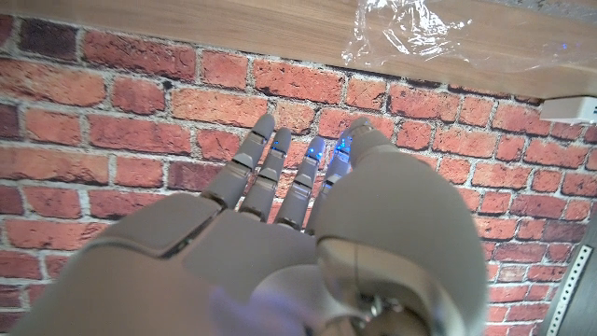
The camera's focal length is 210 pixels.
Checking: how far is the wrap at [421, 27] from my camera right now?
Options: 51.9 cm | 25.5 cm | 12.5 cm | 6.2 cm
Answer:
25.5 cm
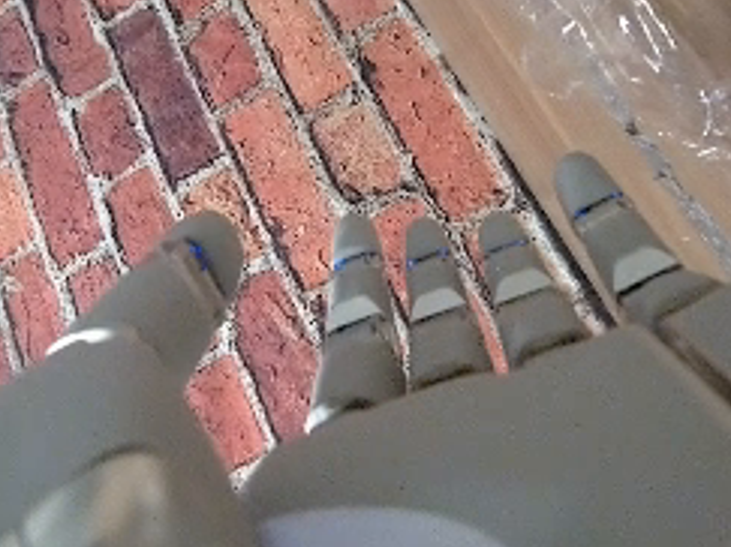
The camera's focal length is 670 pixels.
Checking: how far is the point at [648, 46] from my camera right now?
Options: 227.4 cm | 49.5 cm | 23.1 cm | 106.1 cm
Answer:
23.1 cm
